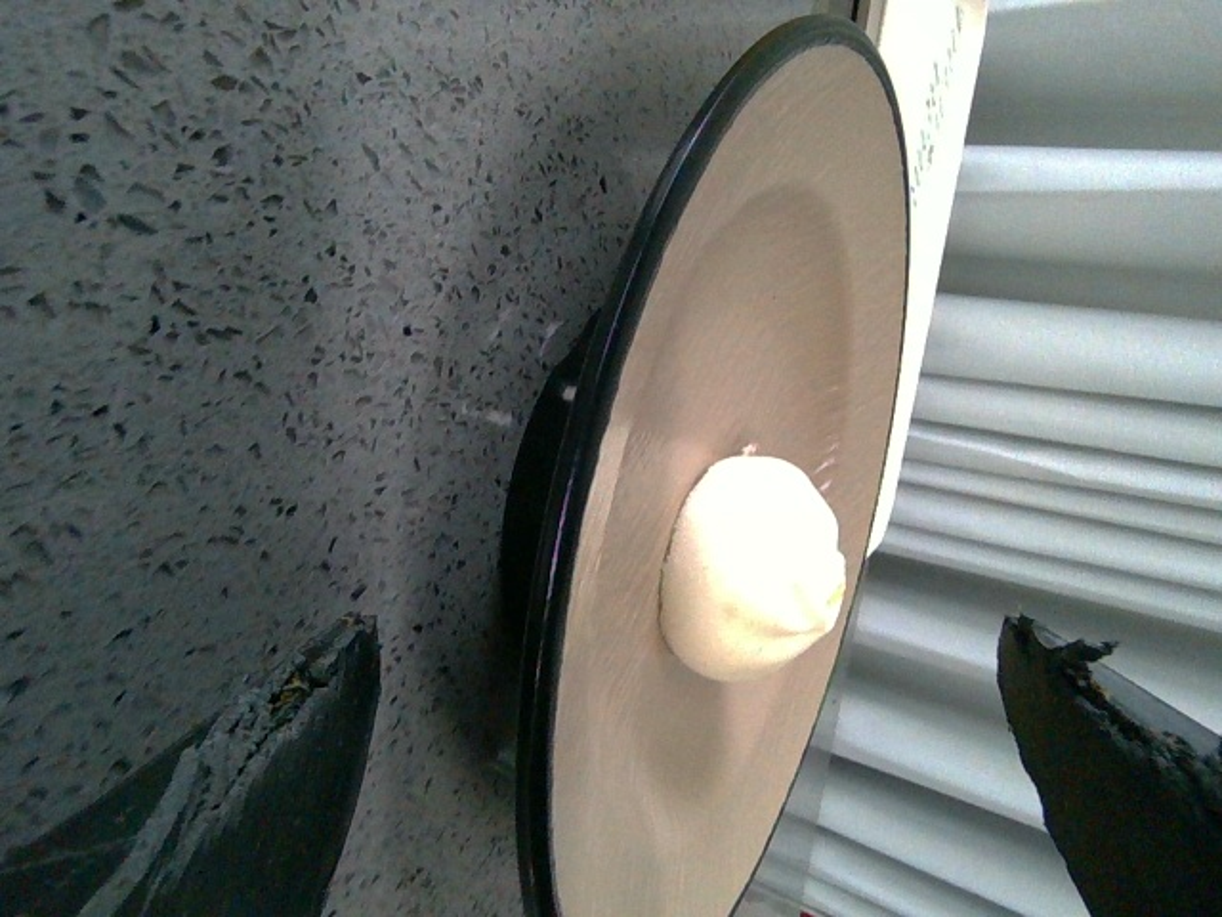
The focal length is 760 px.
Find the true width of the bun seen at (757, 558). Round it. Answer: The bun seen at (757, 558) is roughly 4 cm across.
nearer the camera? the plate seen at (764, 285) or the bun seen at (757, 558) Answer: Comparing the plate seen at (764, 285) with the bun seen at (757, 558), the nearer to the camera is the bun.
